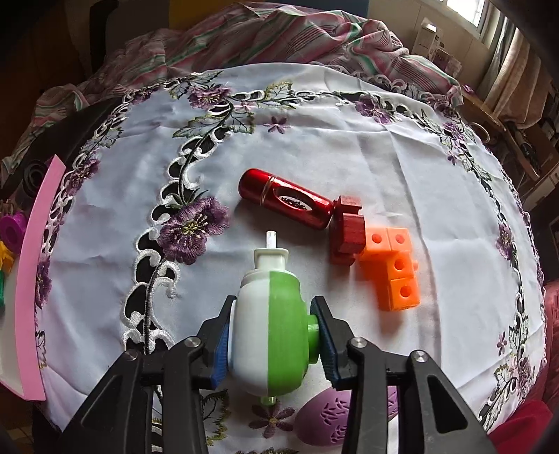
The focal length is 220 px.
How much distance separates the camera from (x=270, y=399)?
0.09 meters

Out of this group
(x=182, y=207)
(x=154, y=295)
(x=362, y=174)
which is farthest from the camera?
(x=362, y=174)

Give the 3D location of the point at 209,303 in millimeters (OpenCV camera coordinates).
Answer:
(-44, 40, 135)

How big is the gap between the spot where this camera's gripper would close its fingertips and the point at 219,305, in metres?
0.04

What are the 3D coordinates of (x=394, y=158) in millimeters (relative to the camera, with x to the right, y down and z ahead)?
(134, -96, 200)

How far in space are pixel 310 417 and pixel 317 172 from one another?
0.19m

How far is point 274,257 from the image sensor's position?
0.12m

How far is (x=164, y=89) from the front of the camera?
9.95 inches

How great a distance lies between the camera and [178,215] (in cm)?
16.1

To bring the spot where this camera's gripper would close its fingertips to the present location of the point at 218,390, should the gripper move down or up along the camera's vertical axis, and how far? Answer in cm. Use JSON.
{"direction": "down", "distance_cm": 5.7}

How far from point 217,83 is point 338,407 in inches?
15.64

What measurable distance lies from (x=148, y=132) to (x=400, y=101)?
38.4cm

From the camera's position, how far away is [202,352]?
0.07 metres

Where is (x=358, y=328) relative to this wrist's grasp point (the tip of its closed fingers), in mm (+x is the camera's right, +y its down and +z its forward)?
(57, 22, 3)

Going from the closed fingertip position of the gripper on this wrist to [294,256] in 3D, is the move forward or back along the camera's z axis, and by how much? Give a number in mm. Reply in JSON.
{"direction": "forward", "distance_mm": 24}

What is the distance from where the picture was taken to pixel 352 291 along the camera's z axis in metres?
0.14

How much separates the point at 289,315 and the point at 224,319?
0.098ft

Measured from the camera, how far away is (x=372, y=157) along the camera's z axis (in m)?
0.20

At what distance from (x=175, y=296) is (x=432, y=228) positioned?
23.2 centimetres

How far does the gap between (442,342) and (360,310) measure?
8.7 cm

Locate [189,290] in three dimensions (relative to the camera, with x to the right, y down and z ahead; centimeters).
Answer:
(-5.9, 3.2, 13.8)

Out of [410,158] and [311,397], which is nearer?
[311,397]

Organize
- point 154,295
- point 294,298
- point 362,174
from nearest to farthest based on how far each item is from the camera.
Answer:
point 294,298, point 154,295, point 362,174

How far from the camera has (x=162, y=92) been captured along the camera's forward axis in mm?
250

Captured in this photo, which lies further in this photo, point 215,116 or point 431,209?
point 215,116

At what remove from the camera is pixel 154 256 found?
0.476 ft

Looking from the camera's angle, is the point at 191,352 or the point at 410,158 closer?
the point at 191,352
